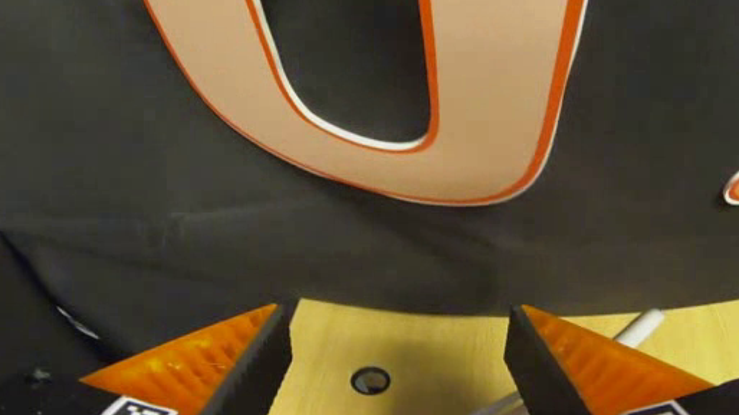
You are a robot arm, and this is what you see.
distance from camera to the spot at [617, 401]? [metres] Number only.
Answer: 0.087
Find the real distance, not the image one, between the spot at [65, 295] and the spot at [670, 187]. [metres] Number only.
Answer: 0.753
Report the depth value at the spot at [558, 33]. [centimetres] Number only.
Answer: 19.8
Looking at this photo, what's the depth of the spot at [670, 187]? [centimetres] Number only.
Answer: 32.0
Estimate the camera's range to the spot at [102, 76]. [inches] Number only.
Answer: 12.3
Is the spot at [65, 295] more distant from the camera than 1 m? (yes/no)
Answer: no
